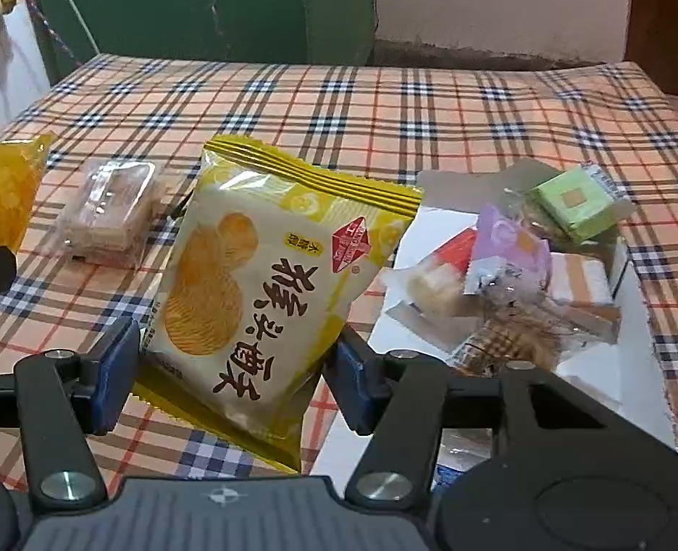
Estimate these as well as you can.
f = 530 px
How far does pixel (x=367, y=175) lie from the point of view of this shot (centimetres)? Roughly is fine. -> Roughly 48cm.
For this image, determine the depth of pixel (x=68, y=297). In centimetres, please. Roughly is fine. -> Depth: 36cm.
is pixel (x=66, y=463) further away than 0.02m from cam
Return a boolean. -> True
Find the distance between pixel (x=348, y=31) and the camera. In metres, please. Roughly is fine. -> Roughly 1.16m.
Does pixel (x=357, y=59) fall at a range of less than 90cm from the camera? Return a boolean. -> False
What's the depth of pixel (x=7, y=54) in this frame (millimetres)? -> Maybe 878mm.
